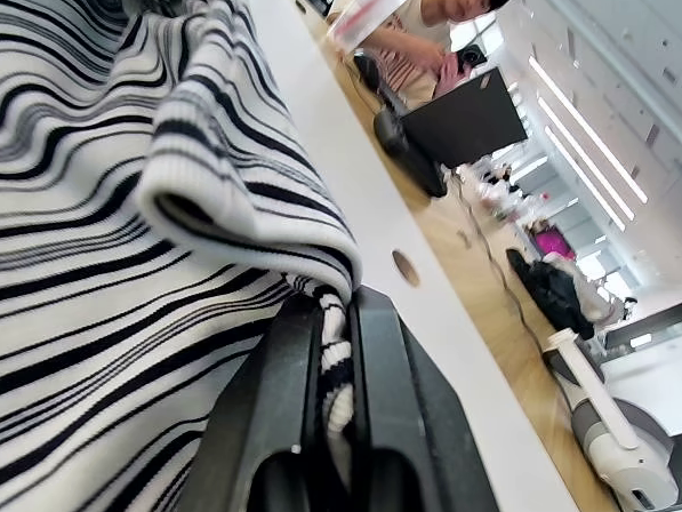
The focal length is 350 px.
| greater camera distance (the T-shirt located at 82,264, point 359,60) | Point 359,60. |
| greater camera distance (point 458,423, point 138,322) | Point 138,322. |
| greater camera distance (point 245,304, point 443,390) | Point 245,304. |
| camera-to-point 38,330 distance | 0.08 meters. |
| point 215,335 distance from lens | 0.09 meters. |
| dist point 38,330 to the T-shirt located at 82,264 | 0.02 meters. |
